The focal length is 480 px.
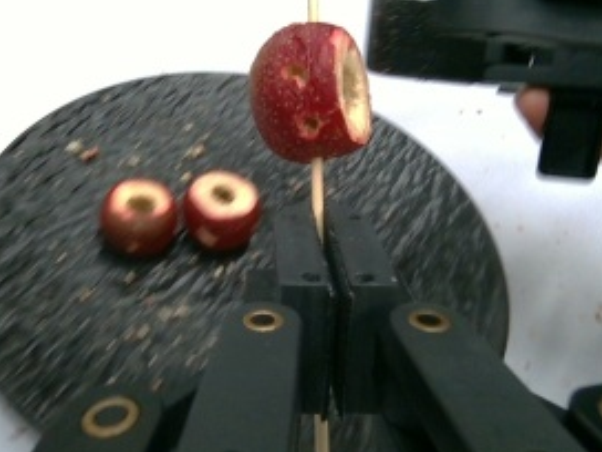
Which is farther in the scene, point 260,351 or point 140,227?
point 140,227

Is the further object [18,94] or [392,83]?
[392,83]

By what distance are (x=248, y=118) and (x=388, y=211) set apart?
8.6cm

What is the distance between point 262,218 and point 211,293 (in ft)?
0.151

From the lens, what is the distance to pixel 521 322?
0.215 m

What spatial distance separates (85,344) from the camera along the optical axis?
0.149m

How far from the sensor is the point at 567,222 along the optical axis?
270 mm

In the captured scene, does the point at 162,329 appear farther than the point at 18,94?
No

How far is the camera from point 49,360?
5.51 inches

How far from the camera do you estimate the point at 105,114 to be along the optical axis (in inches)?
8.65

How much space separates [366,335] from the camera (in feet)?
0.248

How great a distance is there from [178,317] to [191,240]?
37 millimetres

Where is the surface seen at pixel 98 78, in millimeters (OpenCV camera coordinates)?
(-118, -85, 269)

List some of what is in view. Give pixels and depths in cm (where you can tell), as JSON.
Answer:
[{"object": "black plate", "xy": [32, 293], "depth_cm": 15.4}, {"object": "wooden skewer", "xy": [315, 189]}]

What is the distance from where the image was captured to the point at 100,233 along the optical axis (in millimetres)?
182

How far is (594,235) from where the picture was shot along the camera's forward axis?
0.873 ft

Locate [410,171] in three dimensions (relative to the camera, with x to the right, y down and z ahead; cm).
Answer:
(5.3, -2.7, 24.0)
